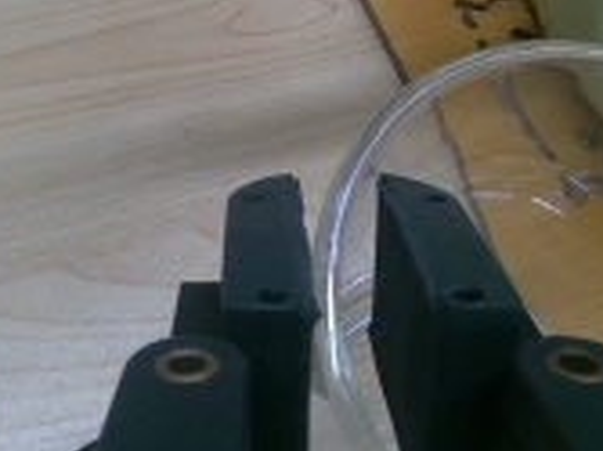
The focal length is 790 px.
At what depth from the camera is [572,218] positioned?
0.621 ft

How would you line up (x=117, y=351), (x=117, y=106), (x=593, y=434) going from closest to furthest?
1. (x=593, y=434)
2. (x=117, y=351)
3. (x=117, y=106)

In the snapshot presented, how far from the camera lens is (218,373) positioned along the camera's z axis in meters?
0.073

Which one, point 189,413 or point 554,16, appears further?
point 554,16

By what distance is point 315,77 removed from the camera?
197mm

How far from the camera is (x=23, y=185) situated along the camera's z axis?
0.566ft

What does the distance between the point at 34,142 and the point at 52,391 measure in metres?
0.058

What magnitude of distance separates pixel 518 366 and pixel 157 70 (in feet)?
0.450

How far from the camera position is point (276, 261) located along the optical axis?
0.293 ft

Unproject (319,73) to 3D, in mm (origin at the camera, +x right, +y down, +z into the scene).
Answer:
(4, -38, 197)

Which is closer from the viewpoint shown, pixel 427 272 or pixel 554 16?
pixel 427 272

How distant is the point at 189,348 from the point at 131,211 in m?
0.103

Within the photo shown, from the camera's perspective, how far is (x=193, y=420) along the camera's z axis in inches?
2.60

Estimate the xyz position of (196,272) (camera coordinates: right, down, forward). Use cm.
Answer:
(-2.3, 1.0, 17.2)

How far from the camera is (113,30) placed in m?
0.192

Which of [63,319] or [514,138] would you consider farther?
[514,138]

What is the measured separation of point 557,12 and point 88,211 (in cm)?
11.4

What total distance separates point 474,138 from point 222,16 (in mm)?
71

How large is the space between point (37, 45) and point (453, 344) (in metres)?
0.146

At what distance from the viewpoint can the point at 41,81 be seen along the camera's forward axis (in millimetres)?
183

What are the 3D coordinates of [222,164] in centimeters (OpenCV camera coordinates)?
(-1.9, -1.4, 18.3)

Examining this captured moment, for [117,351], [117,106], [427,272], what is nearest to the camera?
[427,272]

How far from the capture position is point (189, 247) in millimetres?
174
